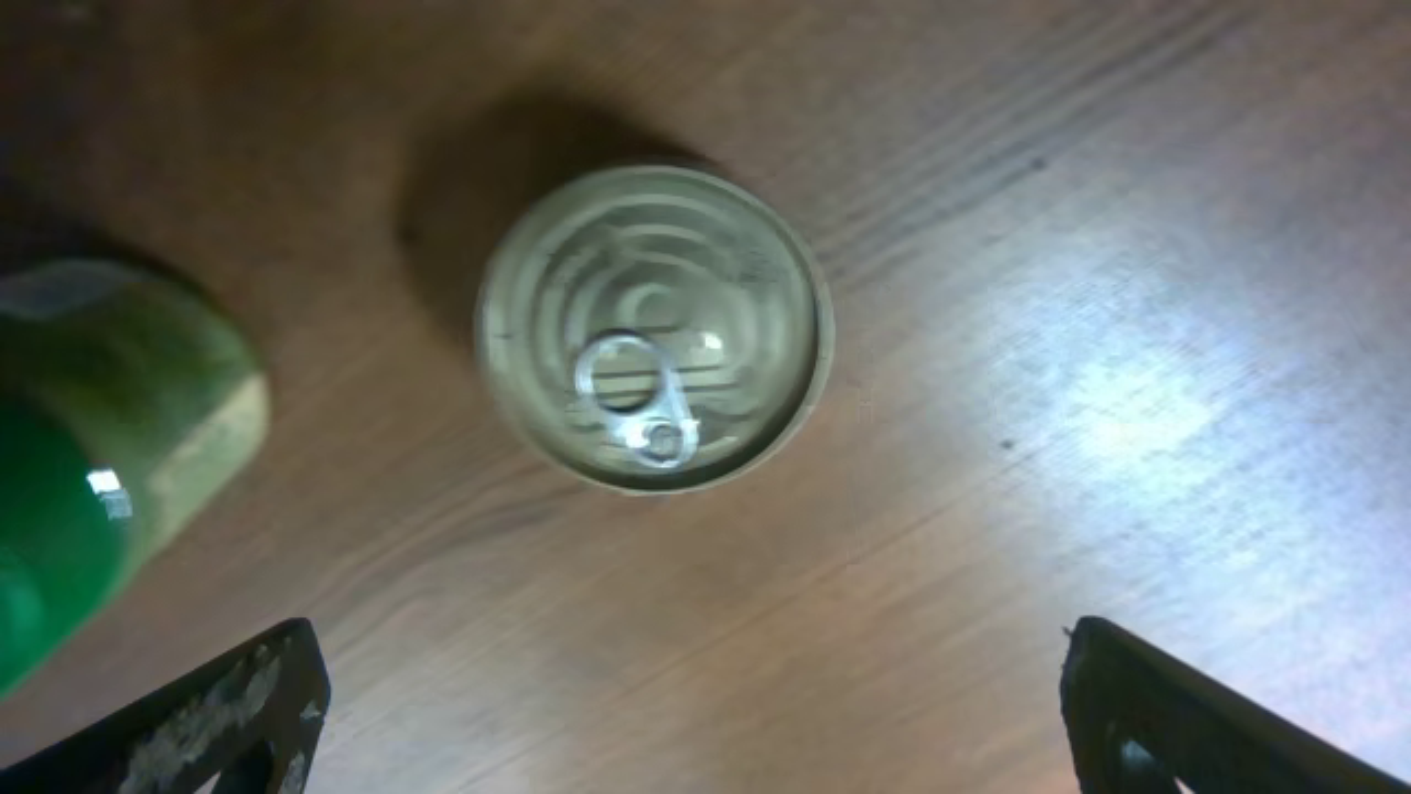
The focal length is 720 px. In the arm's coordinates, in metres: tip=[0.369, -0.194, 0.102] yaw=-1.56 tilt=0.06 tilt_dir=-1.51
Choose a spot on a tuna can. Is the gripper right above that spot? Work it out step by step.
Tuna can: pixel (653, 334)
Where the gripper would land: (678, 405)
Offset right in the image ≈ -0.006 m
Offset up in the image ≈ 0.017 m
Image right, in the arm's axes = (cos(yaw), sin(yaw)) = (cos(-1.56), sin(-1.56)) = (0.011, -1.000)
Image up, in the arm's axes = (-sin(yaw), cos(yaw)) = (1.000, 0.011)
Move = offset right × image right + offset up × image up = -0.006 × (0.011, -1.000) + 0.017 × (1.000, 0.011) = (0.017, 0.006) m
Target = tip + move = (0.369, -0.194) + (0.017, 0.006) = (0.386, -0.188) m
Distance to move = √(0.017² + 0.006²) = 0.018 m
Lined up (within 0.02 m)? 0.018 < 0.02, so yes
